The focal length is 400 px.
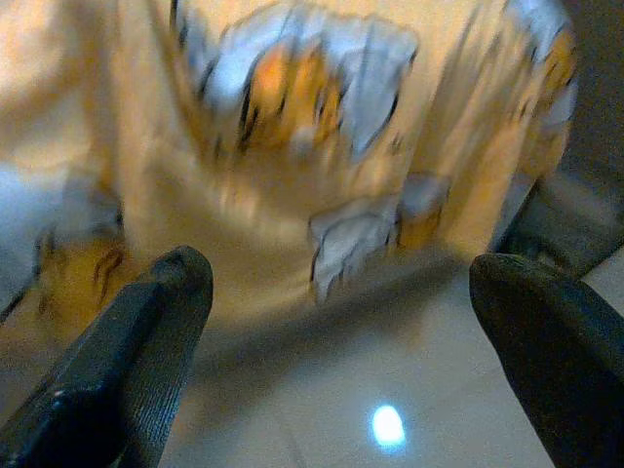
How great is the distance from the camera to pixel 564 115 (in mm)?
688

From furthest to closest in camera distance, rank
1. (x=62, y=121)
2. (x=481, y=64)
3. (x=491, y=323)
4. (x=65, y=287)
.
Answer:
(x=481, y=64) → (x=65, y=287) → (x=62, y=121) → (x=491, y=323)

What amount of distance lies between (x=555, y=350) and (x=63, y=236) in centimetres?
41.3

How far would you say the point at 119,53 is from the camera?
34.5 cm

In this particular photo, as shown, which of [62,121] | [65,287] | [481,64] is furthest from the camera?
[481,64]

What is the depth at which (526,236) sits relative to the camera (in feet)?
3.015

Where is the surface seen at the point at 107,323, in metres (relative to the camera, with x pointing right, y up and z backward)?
(-0.034, -0.016, -0.065)

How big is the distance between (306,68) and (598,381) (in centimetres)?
40.5

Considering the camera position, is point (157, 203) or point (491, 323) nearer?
point (491, 323)

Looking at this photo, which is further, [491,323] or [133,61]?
[133,61]

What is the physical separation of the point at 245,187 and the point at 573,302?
371mm

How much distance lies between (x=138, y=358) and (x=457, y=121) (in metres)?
0.552

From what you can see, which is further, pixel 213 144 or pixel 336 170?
pixel 336 170

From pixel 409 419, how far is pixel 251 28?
729mm

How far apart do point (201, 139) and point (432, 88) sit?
288 millimetres

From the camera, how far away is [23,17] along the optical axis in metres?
0.326

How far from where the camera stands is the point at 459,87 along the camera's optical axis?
50.6cm

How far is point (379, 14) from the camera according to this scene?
452mm

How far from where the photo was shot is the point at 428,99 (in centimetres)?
48.4

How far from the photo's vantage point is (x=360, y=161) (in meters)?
0.476

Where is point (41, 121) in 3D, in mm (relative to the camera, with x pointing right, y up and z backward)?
(-226, 91, -324)

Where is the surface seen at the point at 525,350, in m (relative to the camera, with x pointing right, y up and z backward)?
(0.044, -0.025, -0.081)

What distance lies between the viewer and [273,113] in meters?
0.405
